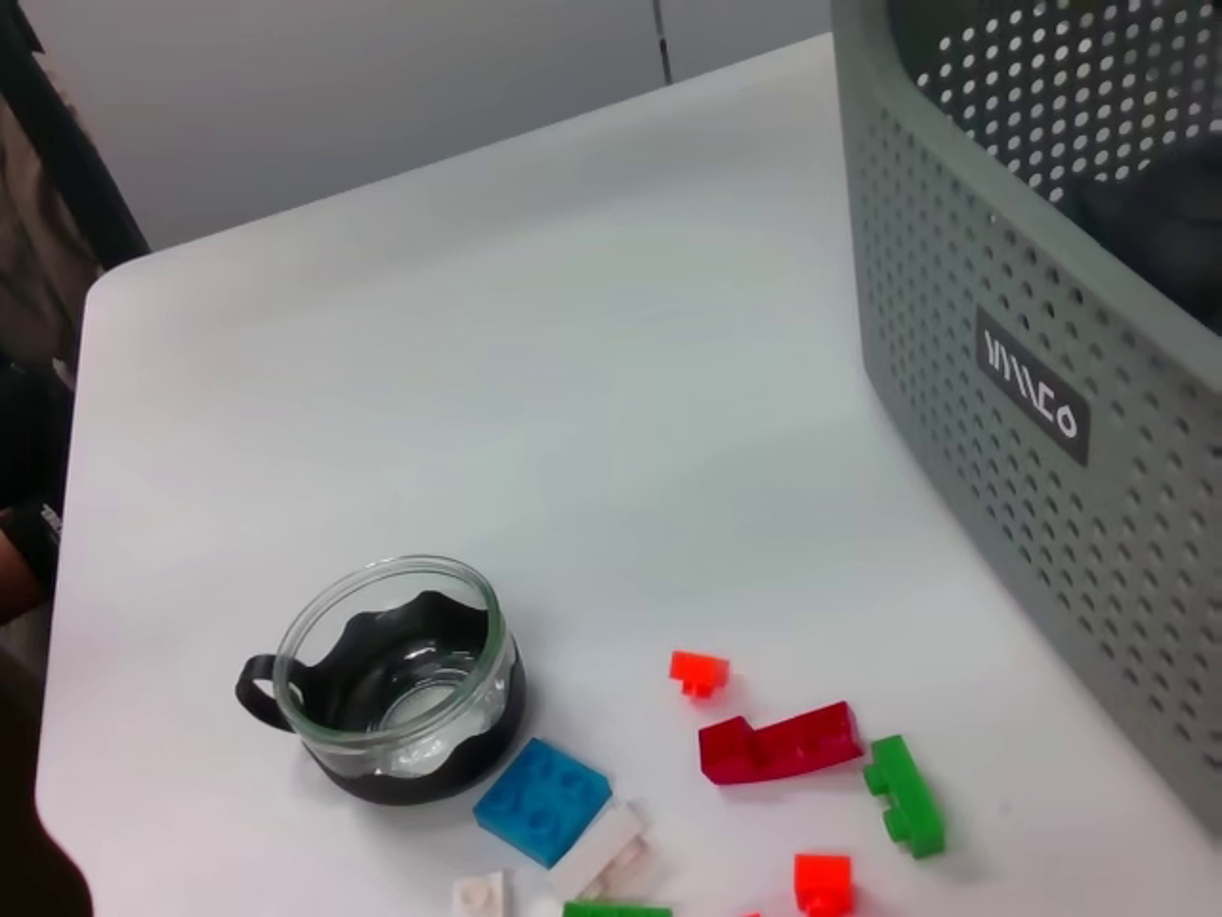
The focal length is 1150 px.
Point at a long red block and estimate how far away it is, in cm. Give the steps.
Location: (816, 740)
Endpoints: (701, 756), (854, 733)
Apparent size = sqrt((854 - 701)^2 + (756 - 733)^2) = 155 px
Actual size: about 4.7 cm
Depth = focal length * actual size / apparent size = 1150 * 4.7 / 155 = 34.9 cm
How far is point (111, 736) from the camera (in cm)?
43.0
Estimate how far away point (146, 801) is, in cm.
40.5
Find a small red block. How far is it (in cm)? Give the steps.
Location: (821, 877)
Endpoints: (795, 885), (850, 885)
Apparent size = 850 - 795 = 55 px
Actual size: about 1.5 cm
Depth = focal length * actual size / apparent size = 1150 * 1.5 / 55 = 31.4 cm
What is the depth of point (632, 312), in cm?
55.5
